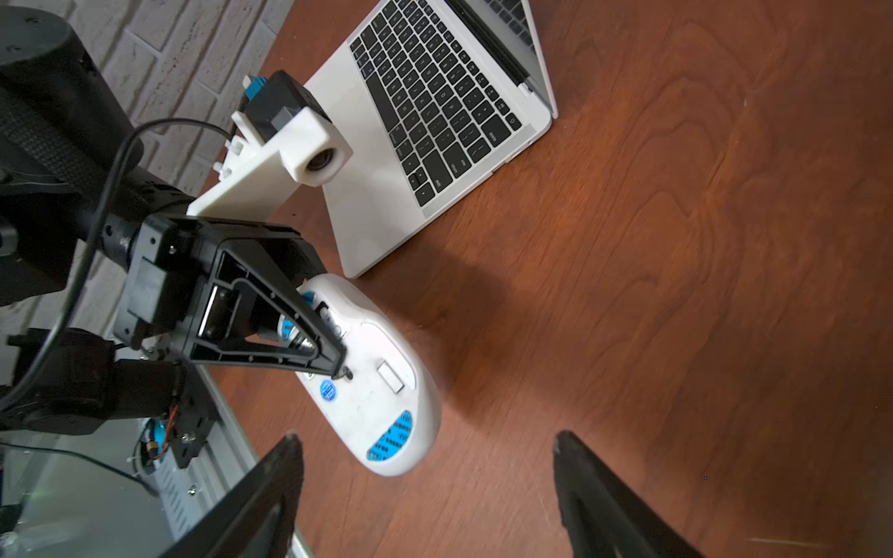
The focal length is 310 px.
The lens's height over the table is 21.3 centimeters.
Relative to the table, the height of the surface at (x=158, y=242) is 16.2 centimeters.
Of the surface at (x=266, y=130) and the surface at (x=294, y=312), the surface at (x=266, y=130) is higher.
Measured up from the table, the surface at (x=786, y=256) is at 0.0 centimeters.
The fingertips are 12.0 centimeters off the table.
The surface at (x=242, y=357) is 11.7 centimeters above the table.
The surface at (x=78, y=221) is 17.4 centimeters above the table.
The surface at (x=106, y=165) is 17.7 centimeters above the table.
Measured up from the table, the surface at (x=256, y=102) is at 14.8 centimeters.
